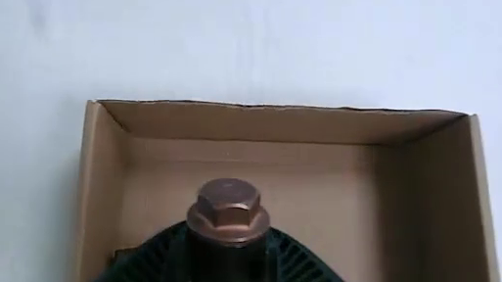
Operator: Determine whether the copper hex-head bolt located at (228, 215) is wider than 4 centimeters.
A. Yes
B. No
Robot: B.
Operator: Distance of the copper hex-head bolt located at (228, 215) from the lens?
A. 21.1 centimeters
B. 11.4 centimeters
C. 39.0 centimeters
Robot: B.
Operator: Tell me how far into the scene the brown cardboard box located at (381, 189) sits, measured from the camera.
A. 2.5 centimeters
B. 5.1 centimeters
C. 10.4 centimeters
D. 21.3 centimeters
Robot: D.
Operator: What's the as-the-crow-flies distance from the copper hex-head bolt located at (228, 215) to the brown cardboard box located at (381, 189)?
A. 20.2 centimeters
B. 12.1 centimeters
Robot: B.
